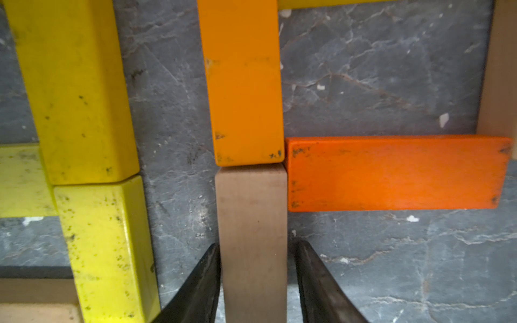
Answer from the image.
Q: to point at the amber bar @ column 243, row 83 how must the gripper move in left right and up down
A: Left by 0.6 centimetres; up by 8.0 centimetres
Q: If the gripper were to line up with the flat orange bar @ column 397, row 173, would it shift left or right?
A: Right
Q: sideways and vertical correction to aim the gripper at the plain tan wooden bar @ column 252, row 223?
A: Left by 0.2 centimetres; up by 2.9 centimetres
Q: What distance along the pointing axis separates the jaws from the amber bar @ column 243, row 83?
A: 0.9 centimetres
Q: What depth would a depth sensor at the camera report for the flat orange bar @ column 397, row 173?
A: 7.3 centimetres
